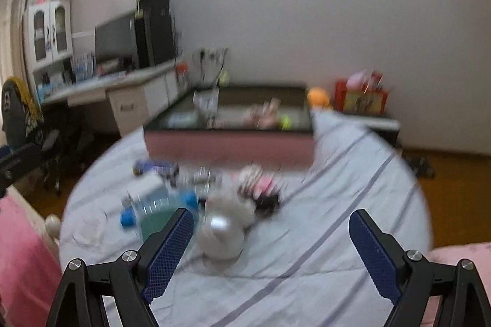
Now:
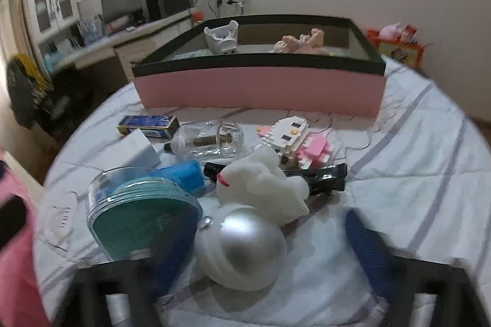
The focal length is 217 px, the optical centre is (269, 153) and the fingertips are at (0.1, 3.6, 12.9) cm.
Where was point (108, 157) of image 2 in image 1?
[132, 188]
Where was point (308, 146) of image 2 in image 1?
[259, 184]
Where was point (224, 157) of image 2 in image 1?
[211, 191]
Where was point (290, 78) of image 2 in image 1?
[252, 141]
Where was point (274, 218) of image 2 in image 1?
[237, 219]
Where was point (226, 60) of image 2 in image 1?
[210, 129]
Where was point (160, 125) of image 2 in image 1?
[166, 170]
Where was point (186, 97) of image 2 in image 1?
[182, 150]
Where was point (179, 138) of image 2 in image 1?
[183, 180]
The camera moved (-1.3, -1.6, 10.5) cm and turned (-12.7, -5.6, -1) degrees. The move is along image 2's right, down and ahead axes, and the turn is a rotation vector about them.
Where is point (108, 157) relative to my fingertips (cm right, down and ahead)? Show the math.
In image 1: (132, 188)
Lens distortion: too large to triangulate
Depth ≈ 14.8 cm
Right of the camera ≈ -13.9 cm
Down from the camera ≈ 0.3 cm
From the fingertips = (right, down, depth) − fingertips = (-13.9, 0.3, 14.8) − (0.1, 3.6, 12.9) = (-14.0, -3.3, 1.9) cm
If I closed now, would that point be between the fingertips? no
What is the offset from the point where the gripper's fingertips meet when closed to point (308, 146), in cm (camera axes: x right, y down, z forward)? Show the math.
In image 1: (259, 184)
Lens distortion: small
Corrected for the turn = (259, 184) rotated by (12.7, 5.6, 1) degrees = (280, 136)
Disparity in x = 280 − 308 = -28 px
Pixels from centre = 280 − 269 = 11 px
Depth = (focal length × move right − pixels from centre × move ahead) ÷ disparity = (217 × (-1.3) − 11 × 10.5) ÷ (-28) = (-282.1 − 115.5) ÷ (-28) = -397.6 ÷ (-28) = 14.2 cm
Right of the camera = (x − centre x) × depth ÷ focal length = (308 − 269) × 14.2 ÷ 217 = 2.6 cm
Down from the camera = (y − centre y) × depth ÷ focal length = (146 − 153) × 14.2 ÷ 217 = -0.5 cm
From the fingertips = (right, down, depth) − fingertips = (2.6, -0.5, 14.2) − (0.1, 3.6, 12.9) = (2.5, -4.1, 1.3) cm
If I closed now, would that point be between the fingertips? no
